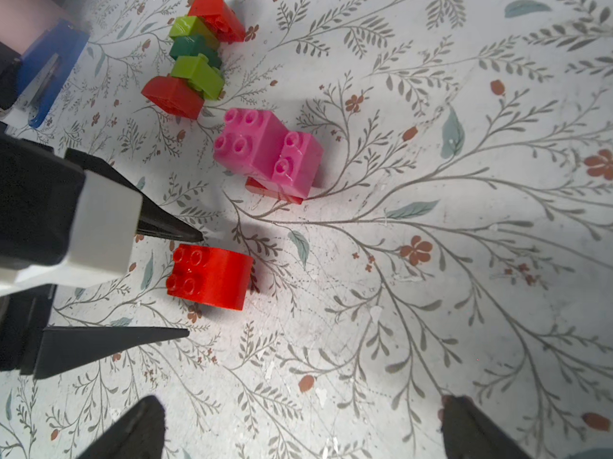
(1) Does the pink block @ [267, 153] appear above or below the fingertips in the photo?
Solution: In the photo, the pink block @ [267, 153] is above the fingertips.
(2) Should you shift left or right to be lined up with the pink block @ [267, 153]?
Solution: The side of the gripper that the pink block @ [267, 153] is on is the left.
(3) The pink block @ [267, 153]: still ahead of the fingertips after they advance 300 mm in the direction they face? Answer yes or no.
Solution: No.
